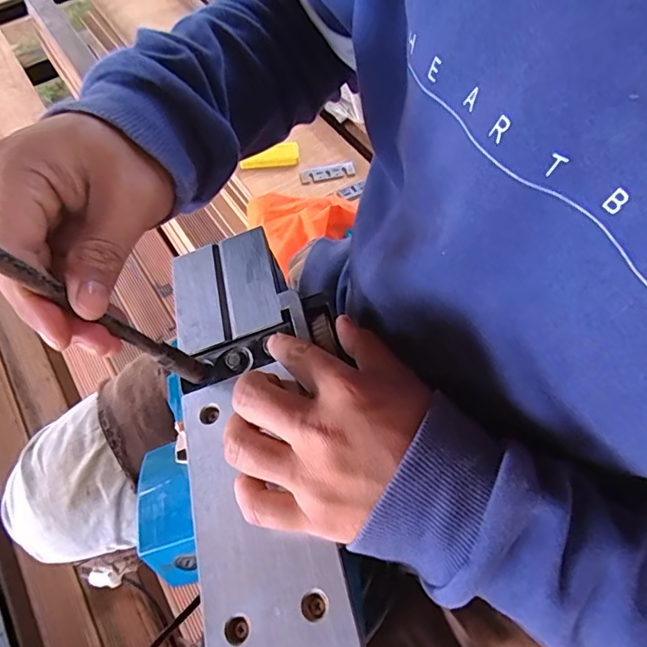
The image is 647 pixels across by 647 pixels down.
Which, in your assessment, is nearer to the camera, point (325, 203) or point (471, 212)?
point (471, 212)

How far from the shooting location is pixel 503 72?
8.16 inches

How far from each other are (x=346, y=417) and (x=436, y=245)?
100 millimetres

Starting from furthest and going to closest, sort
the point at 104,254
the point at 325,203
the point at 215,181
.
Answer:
1. the point at 325,203
2. the point at 215,181
3. the point at 104,254

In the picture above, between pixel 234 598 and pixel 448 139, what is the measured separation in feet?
0.82

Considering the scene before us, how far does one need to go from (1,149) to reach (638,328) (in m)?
0.27

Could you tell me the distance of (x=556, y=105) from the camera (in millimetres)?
187

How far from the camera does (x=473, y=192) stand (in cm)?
22.7

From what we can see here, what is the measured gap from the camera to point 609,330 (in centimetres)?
20.4

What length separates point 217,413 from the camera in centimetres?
30.4

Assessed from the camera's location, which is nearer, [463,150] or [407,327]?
[463,150]

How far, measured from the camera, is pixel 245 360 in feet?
1.04

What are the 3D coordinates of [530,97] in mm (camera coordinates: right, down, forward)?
(82, -89, 196)

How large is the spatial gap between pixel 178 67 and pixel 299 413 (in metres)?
0.18

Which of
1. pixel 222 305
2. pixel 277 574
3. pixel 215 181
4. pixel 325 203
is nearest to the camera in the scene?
pixel 277 574

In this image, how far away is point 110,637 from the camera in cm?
71.6

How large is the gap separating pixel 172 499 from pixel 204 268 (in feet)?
0.53

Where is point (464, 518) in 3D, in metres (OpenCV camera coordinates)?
(0.064, 0.088, 0.224)

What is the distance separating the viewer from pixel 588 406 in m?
0.23

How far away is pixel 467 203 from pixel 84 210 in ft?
0.58

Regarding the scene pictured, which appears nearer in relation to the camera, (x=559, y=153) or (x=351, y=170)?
(x=559, y=153)

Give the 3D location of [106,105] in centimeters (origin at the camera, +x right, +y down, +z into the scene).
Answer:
(-10.1, -10.1, 23.0)

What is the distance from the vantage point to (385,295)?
1.007ft
